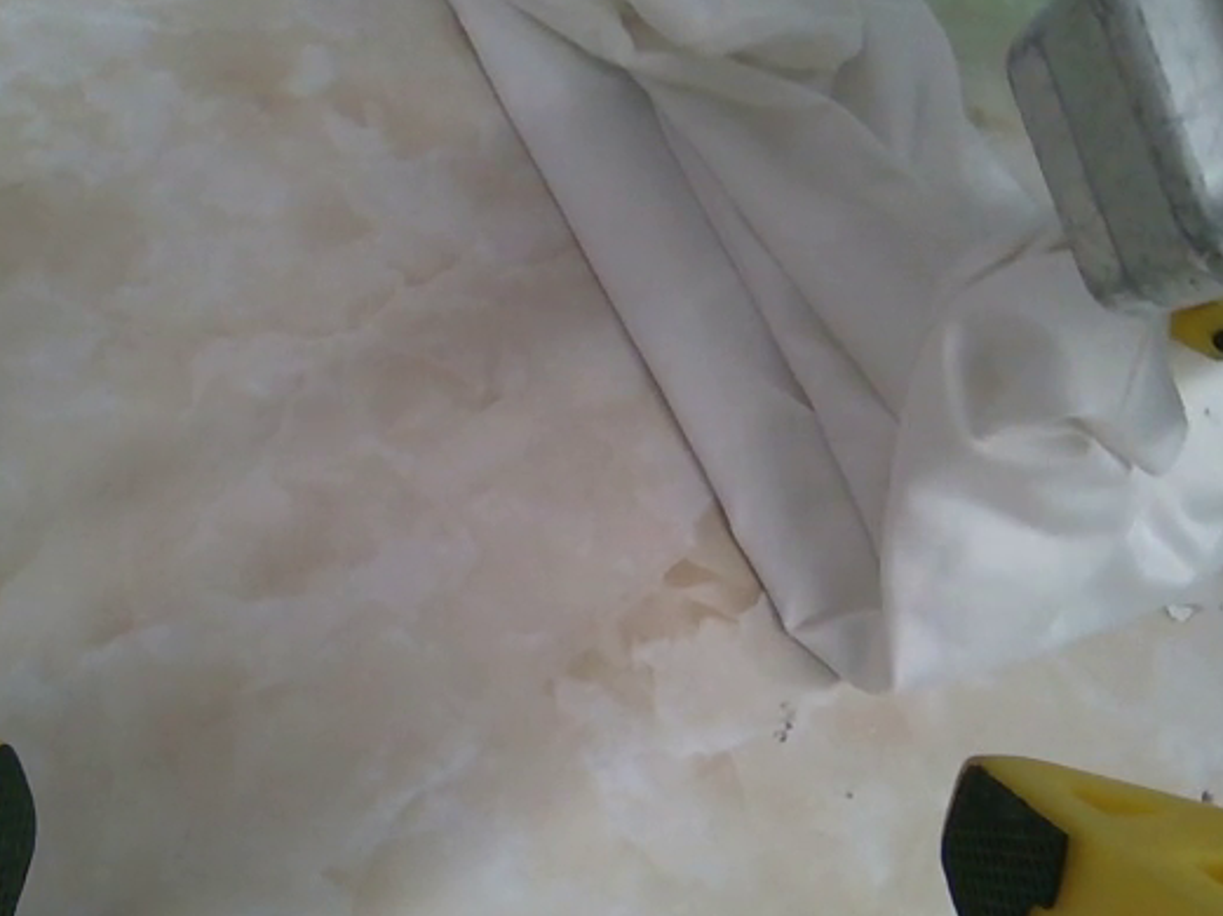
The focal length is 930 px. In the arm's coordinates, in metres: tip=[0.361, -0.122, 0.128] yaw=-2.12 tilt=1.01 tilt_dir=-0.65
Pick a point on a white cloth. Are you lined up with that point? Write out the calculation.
White cloth: pixel (956, 456)
Going straight down, the gripper lands at: (398, 906)
Error right in the picture ≈ 0.102 m
Error up in the picture ≈ 0.078 m
Picture right, in the arm's axes = (cos(yaw), sin(yaw)) = (cos(-2.12), sin(-2.12)) = (-0.522, -0.853)
Picture up, in the arm's axes = (-sin(yaw), cos(yaw)) = (0.853, -0.522)
Move = error right * picture right + error up * picture up = 0.102 * (-0.522, -0.853) + 0.078 * (0.853, -0.522) = (0.013, -0.128) m
New position = tip + move = (0.361, -0.122) + (0.013, -0.128) = (0.374, -0.250) m
Length of the move = sqrt(0.013^2 + (-0.128)^2) = 0.129 m
Lined up (within 0.02 m)? 0.129 >= 0.02, so no
